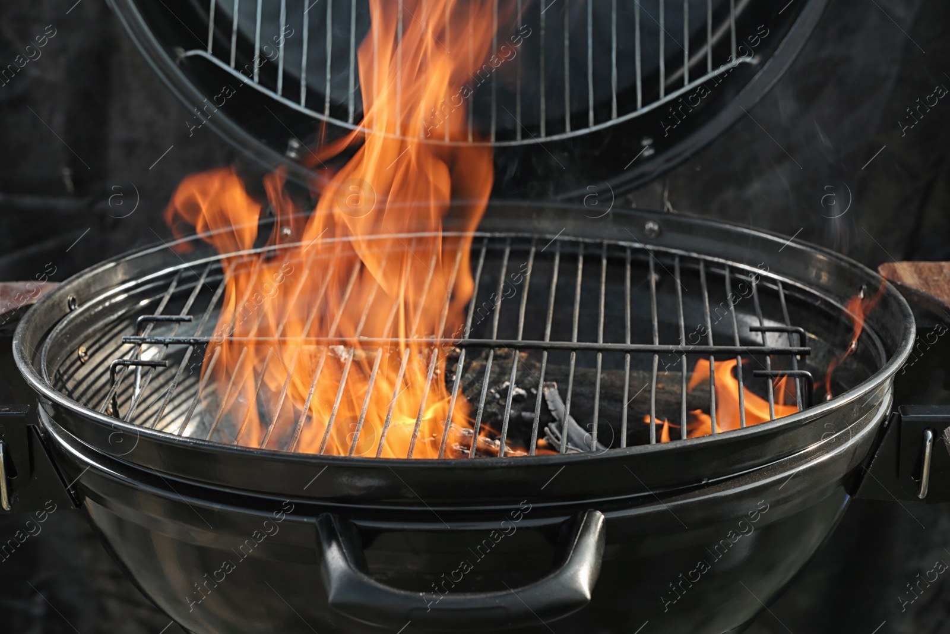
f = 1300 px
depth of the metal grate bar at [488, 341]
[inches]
35.3 in
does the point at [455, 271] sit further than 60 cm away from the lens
yes
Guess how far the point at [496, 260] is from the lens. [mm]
1077 mm
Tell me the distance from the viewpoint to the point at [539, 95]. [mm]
1123 mm
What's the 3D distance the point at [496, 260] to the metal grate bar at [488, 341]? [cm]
19.0 cm
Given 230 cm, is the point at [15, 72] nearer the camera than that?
yes
